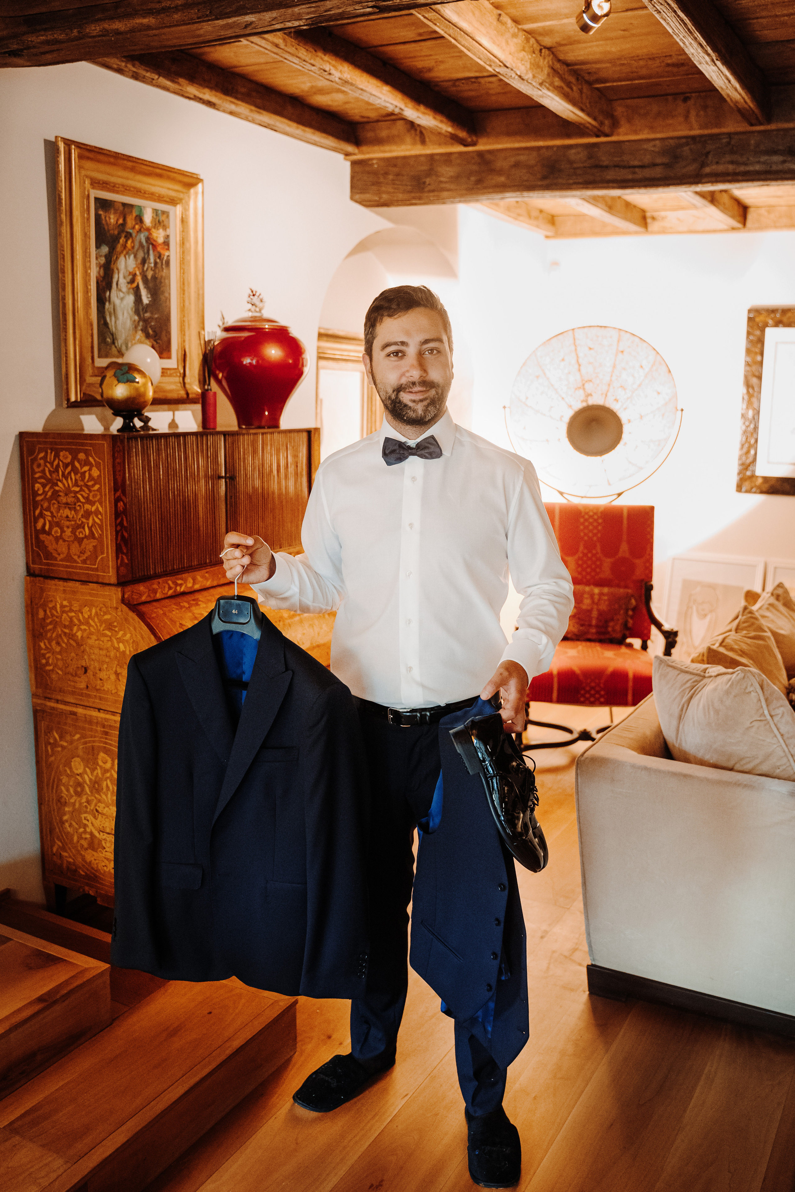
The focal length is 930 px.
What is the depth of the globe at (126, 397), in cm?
251.1
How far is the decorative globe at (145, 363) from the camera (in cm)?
267.2
